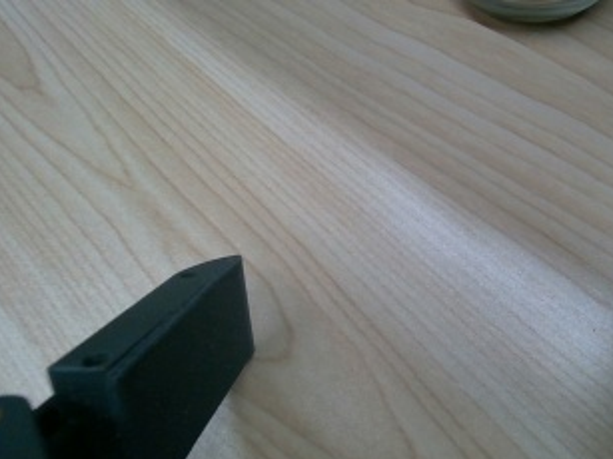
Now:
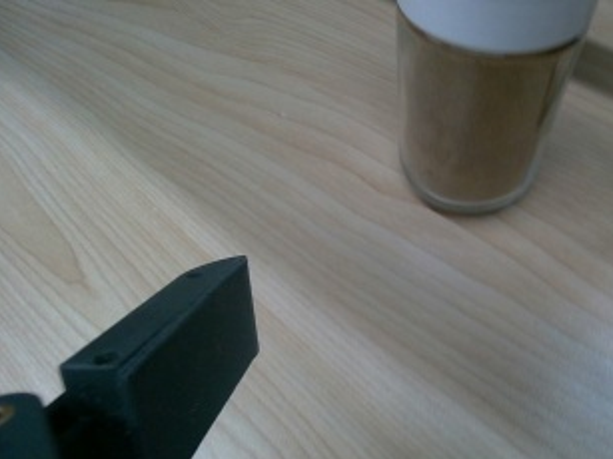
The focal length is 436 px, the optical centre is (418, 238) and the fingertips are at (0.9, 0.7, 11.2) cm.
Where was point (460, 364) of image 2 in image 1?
[514, 193]
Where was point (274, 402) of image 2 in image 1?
[266, 227]
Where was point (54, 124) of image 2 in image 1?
out of view
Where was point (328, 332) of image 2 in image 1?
[337, 153]
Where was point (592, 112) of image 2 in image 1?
out of view
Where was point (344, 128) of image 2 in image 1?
out of view
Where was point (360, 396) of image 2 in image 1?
[378, 224]
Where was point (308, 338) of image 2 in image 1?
[312, 158]
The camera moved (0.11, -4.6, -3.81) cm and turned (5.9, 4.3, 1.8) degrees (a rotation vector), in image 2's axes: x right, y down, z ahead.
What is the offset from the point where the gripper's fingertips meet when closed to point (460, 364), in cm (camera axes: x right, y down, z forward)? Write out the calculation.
In image 1: (514, 193)
Lens distortion: small
Without the rotation = (514, 193) rotated by (-5.9, -4.3, -1.8) degrees = (479, 236)
Shift in y = 236 - 364 = -128 px
Pixels from centre = 236 - 238 = -2 px
Depth = (focal length * move down - pixels from centre * move ahead) / shift = (436 * (-4.6) - (-2) * (-3.81)) / (-128) = (-2005.6 - 7.62) / (-128) = -2013.22 / (-128) = 15.7 cm
Right of the camera = (x - centre x) * depth / focal length = (460 - 418) * 15.7 / 436 = 1.5 cm
Down from the camera = (y - centre y) * depth / focal length = (364 - 238) * 15.7 / 436 = 4.5 cm
From the fingertips = (right, down, depth) - fingertips = (1.5, 4.5, 15.7) - (0.9, 0.7, 11.2) = (0.6, 3.8, 4.5) cm
Between the fingers? no
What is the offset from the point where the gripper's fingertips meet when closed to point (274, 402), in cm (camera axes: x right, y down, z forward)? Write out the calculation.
In image 1: (266, 227)
Lens distortion: small
Without the rotation = (266, 227) rotated by (-5.9, -4.3, -1.8) degrees = (228, 278)
Shift in y = 278 - 402 = -124 px
Pixels from centre = 278 - 238 = 40 px
Depth = (focal length * move down - pixels from centre * move ahead) / shift = (436 * (-4.6) - 40 * (-3.81)) / (-124) = (-2005.6 - (-152.4)) / (-124) = -1853.2 / (-124) = 14.9 cm
Right of the camera = (x - centre x) * depth / focal length = (274 - 418) * 14.9 / 436 = -4.9 cm
Down from the camera = (y - centre y) * depth / focal length = (402 - 238) * 14.9 / 436 = 5.6 cm
From the fingertips = (right, down, depth) - fingertips = (-4.9, 5.6, 14.9) - (0.9, 0.7, 11.2) = (-5.8, 4.9, 3.7) cm
Between the fingers? no
